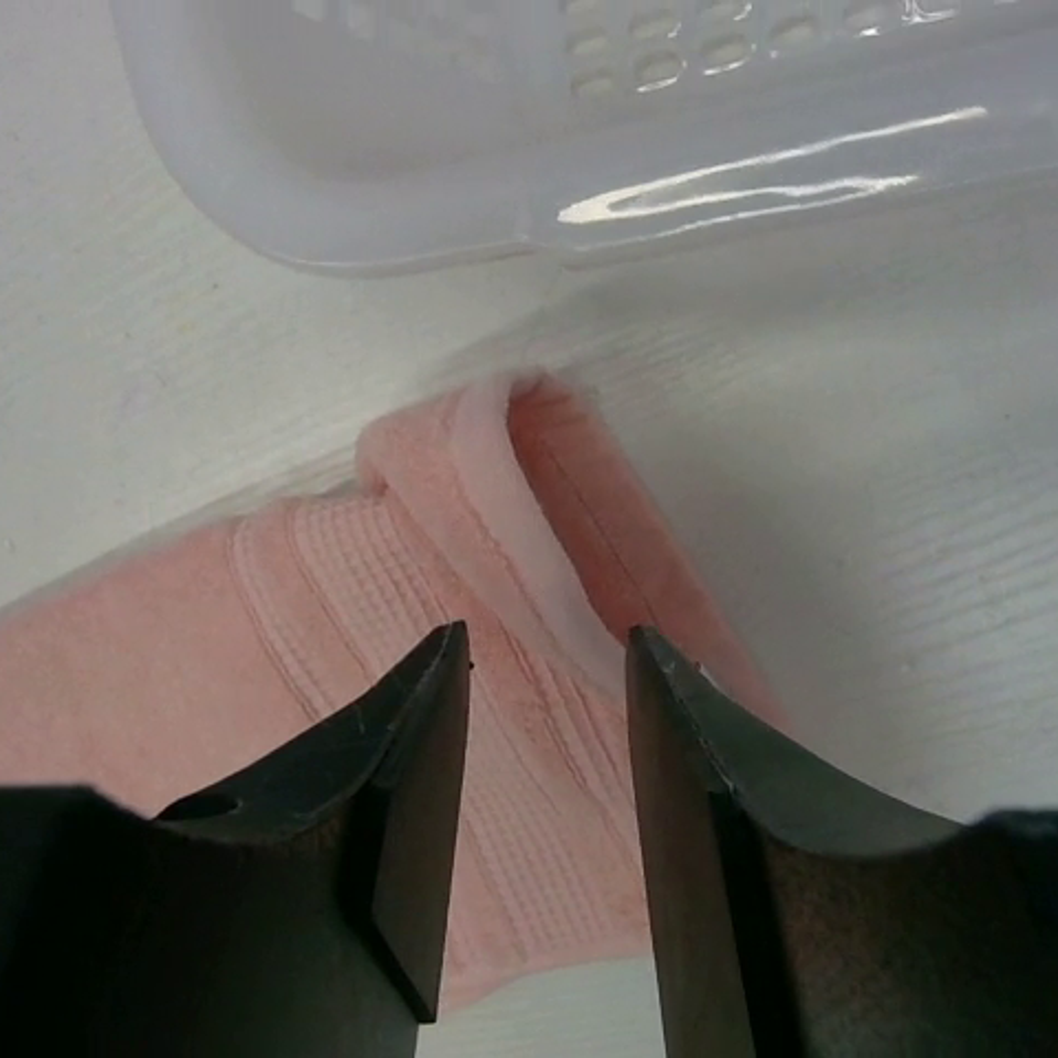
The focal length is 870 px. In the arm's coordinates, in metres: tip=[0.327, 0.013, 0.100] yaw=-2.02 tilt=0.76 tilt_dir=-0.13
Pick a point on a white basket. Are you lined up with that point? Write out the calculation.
White basket: pixel (351, 133)
Where the gripper would land if lowered straight down: (641, 559)
Offset right in the image ≈ -0.034 m
Offset up in the image ≈ 0.087 m
Image right, in the arm's axes = (cos(yaw), sin(yaw)) = (cos(-2.02), sin(-2.02)) = (-0.434, -0.901)
Image up, in the arm's axes = (-sin(yaw), cos(yaw)) = (0.901, -0.434)
Move = offset right · image right + offset up · image up = -0.034 · (-0.434, -0.901) + 0.087 · (0.901, -0.434) = (0.093, -0.007) m
Goal = tip + move = (0.327, 0.013) + (0.093, -0.007) = (0.420, 0.006) m
Length of the move = √(0.093² + (-0.007)²) = 0.093 m
Lined up (within 0.02 m)? 0.093 ≥ 0.02, so no
